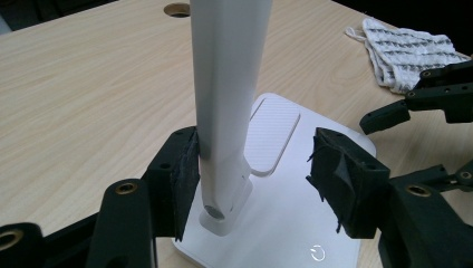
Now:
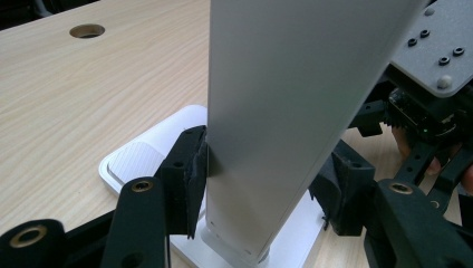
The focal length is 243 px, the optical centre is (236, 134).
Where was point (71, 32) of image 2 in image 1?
[165, 10]
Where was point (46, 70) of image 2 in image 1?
[146, 46]
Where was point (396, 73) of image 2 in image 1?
out of view
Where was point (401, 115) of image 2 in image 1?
out of view
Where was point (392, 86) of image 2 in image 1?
out of view
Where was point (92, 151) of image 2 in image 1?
hidden
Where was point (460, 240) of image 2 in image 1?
on the gripper
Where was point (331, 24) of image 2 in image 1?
out of view
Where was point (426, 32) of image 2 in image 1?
out of view
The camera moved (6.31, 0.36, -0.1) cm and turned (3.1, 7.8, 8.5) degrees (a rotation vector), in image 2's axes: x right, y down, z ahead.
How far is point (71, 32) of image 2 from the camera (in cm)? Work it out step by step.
Same point in image 1: (165, 10)
Lens distortion: small
With the camera's turn undone = (165, 10) rotated by (-3.1, -7.8, -8.5) degrees = (112, 34)
Parallax in x = 112 - 71 = 41 px
Pixels from centre = 112 - 236 = -124 px
Depth = (focal length * move right - pixels from centre * move ahead) / parallax = (243 * 6.31 - (-124) * (-0.1)) / 41 = (1533.33 - 12.4) / 41 = 1520.93 / 41 = 37.1 cm
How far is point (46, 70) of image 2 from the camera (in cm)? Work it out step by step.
Same point in image 1: (146, 46)
Lens distortion: small
With the camera's turn undone = (146, 46) rotated by (-3.1, -7.8, -8.5) degrees = (96, 73)
Parallax in x = 96 - 46 = 50 px
Pixels from centre = 96 - 236 = -140 px
Depth = (focal length * move right - pixels from centre * move ahead) / parallax = (243 * 6.31 - (-140) * (-0.1)) / 50 = (1533.33 - 14) / 50 = 1519.33 / 50 = 30.4 cm
